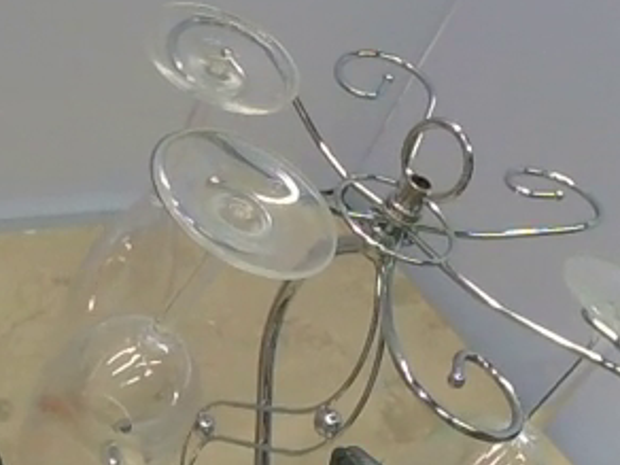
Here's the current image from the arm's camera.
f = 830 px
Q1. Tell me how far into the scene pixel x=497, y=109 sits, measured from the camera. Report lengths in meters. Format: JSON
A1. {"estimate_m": 0.920}

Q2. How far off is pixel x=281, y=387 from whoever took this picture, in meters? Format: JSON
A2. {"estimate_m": 0.728}

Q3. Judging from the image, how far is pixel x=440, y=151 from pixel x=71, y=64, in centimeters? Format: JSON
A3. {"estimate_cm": 45.2}

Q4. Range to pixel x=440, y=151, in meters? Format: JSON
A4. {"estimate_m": 0.979}

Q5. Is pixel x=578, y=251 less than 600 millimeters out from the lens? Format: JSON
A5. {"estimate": false}

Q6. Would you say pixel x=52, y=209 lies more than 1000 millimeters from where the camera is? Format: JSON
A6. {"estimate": false}

